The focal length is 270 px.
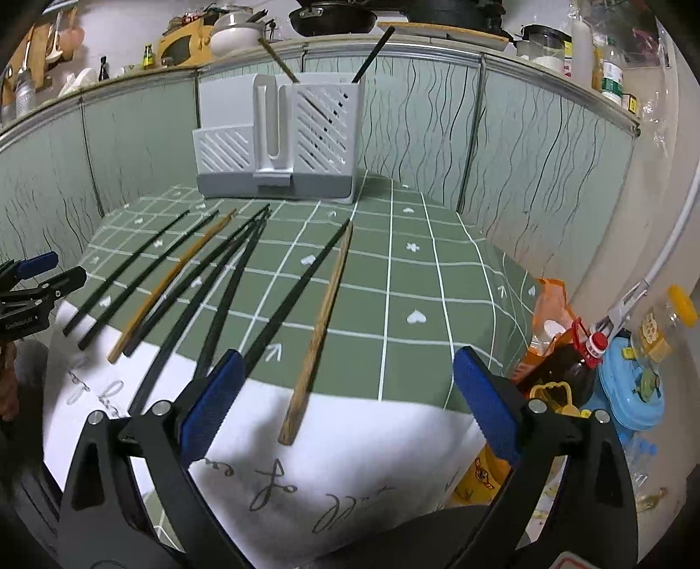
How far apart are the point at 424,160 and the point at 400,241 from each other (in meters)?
0.41

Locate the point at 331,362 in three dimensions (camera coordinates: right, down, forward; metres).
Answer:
(-0.010, 0.053, 0.168)

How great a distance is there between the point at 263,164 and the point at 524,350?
41.7 centimetres

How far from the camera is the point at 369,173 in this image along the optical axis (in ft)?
1.55

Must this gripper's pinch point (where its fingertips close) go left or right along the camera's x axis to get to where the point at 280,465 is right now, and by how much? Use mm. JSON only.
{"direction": "left", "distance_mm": 35}

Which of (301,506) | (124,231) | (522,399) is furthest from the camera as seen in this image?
(124,231)

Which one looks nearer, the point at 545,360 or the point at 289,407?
the point at 289,407

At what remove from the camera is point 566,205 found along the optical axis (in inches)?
18.73

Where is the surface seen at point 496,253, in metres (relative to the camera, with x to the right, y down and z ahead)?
(0.170, -0.030, 0.272)

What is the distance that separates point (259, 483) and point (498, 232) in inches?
27.30

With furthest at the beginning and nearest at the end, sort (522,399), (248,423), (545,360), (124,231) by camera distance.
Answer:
(545,360)
(124,231)
(248,423)
(522,399)

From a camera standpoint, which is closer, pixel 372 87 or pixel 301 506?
pixel 301 506

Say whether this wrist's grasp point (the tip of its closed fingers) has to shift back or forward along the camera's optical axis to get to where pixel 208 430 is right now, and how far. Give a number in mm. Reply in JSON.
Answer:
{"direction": "back", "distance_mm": 57}

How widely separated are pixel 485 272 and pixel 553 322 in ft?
1.48

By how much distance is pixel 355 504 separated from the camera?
0.10 m

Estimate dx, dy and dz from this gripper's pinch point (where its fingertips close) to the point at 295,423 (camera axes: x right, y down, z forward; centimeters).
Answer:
(-3.0, 4.3, 0.3)

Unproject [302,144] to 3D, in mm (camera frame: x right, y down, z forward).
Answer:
(-57, -172, 308)

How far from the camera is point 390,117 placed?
1.833 feet

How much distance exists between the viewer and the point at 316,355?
0.564 ft

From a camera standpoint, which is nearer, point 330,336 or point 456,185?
point 330,336

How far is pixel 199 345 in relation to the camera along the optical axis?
0.17 metres

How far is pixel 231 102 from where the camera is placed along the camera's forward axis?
11.32 inches

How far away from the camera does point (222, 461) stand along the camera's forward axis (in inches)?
4.16

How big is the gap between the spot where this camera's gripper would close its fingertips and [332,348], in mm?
50

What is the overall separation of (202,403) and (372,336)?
13.1cm

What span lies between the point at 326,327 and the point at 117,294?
217 mm

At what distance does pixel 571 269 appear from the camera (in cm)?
55.5
